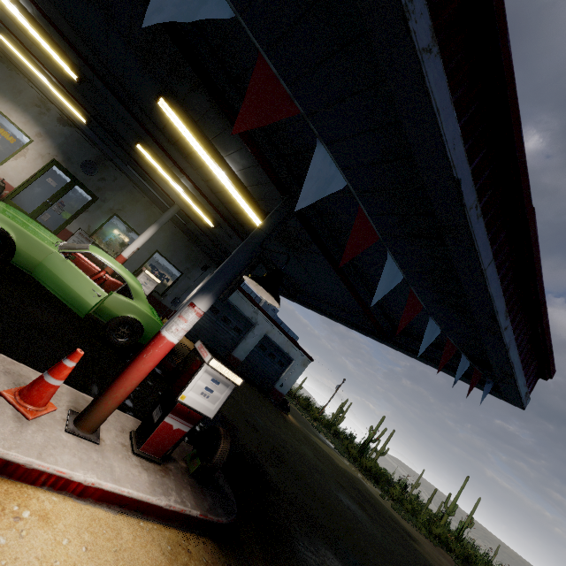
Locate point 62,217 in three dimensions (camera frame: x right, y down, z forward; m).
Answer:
(-9.00, -2.65, 11.54)

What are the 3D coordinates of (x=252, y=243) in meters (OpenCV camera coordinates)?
(-0.42, -0.54, 3.86)

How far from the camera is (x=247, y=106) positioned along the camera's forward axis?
138 cm

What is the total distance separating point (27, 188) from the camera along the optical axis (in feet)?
35.5

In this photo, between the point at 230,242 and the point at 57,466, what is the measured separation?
802 cm

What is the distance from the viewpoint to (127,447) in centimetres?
362

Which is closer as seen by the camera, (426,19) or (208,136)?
(426,19)

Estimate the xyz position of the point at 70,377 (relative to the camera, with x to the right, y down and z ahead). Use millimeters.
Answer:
(-3315, 1468, 4410)

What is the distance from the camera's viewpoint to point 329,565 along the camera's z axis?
542 centimetres

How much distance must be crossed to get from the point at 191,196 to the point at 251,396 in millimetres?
11680

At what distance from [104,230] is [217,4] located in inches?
528

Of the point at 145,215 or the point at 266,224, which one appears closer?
the point at 266,224

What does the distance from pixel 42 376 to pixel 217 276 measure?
84.5 inches

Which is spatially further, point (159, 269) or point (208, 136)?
point (159, 269)

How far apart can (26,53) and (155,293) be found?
9.30 metres

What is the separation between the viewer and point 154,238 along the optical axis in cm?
1338

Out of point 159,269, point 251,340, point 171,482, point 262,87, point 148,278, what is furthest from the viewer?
point 251,340

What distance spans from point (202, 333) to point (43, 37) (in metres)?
13.5

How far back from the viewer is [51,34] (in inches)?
238

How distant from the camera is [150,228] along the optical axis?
384 inches

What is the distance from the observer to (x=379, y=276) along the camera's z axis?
455 centimetres

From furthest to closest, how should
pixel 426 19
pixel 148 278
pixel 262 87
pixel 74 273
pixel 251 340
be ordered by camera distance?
pixel 251 340 → pixel 148 278 → pixel 74 273 → pixel 426 19 → pixel 262 87

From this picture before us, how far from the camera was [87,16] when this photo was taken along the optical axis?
14.4 ft
